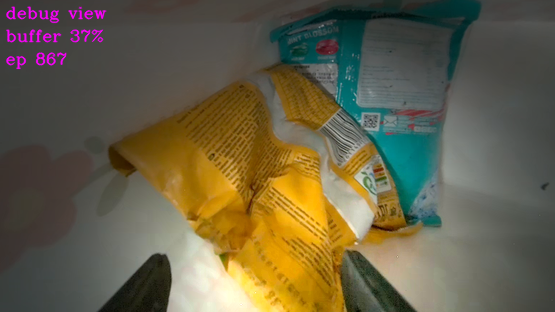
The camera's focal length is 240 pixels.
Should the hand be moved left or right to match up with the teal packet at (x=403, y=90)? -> right
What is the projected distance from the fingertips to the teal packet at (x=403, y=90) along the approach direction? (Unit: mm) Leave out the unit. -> 109
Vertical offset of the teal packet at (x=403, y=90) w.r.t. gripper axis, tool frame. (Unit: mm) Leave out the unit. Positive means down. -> -30
